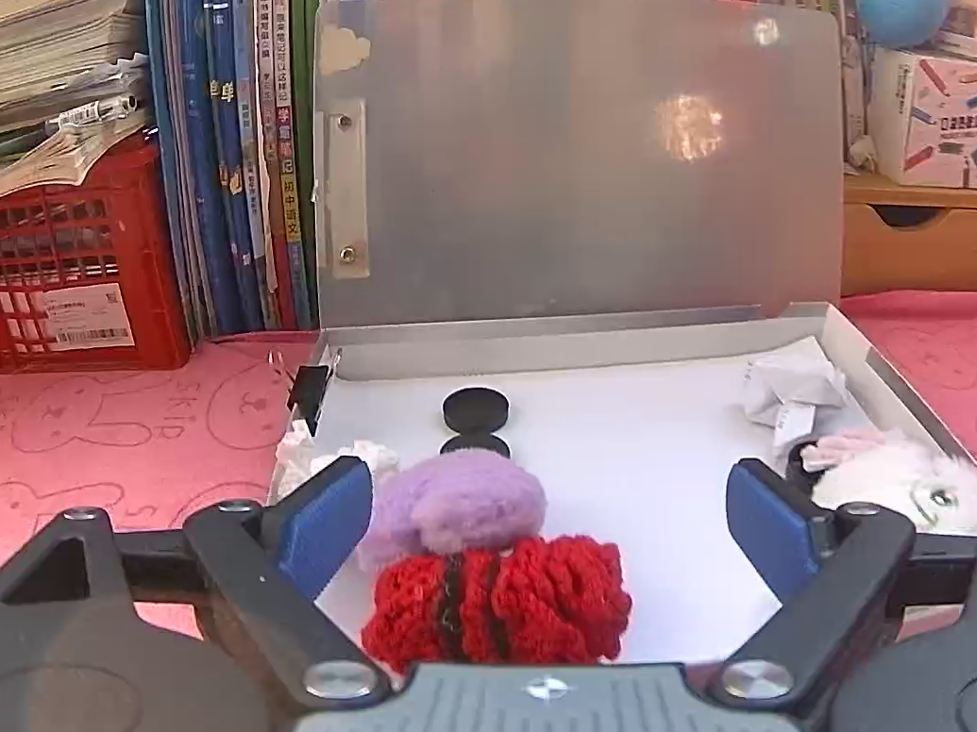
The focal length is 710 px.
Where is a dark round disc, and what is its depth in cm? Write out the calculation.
Location: (475, 408)
Opposite edges: (443, 410), (508, 410)
Apparent span = 508 - 443 = 65 px
True span ≈ 3.3 cm
Distance from the camera = focal length · true span / apparent span = 710 · 3.3 / 65 = 36.0 cm
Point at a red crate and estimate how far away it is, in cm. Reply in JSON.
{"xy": [13, 285], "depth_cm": 35.6}
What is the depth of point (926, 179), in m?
0.462
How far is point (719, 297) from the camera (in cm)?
42.1
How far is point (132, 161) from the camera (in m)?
0.336
